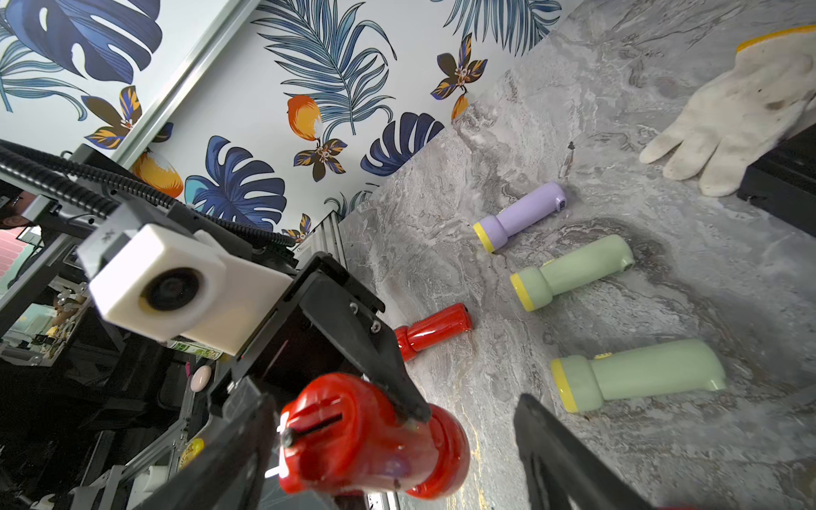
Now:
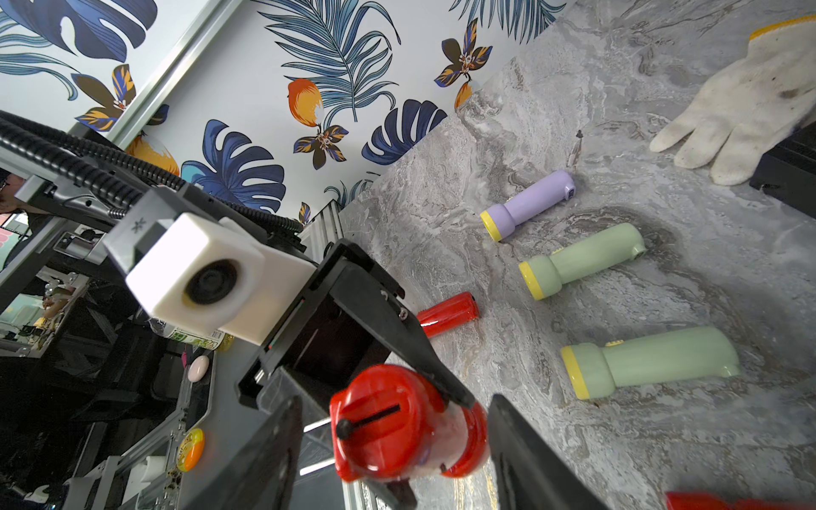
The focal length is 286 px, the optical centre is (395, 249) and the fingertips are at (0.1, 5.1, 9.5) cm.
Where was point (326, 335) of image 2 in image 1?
[297, 345]
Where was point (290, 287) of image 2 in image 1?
[263, 298]
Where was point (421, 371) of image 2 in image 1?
[375, 382]
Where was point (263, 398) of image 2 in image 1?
[228, 406]
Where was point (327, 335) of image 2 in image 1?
[297, 345]
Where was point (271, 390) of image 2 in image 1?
[236, 399]
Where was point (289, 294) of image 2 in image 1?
[264, 304]
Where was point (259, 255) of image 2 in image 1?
[220, 264]
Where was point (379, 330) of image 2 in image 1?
[341, 341]
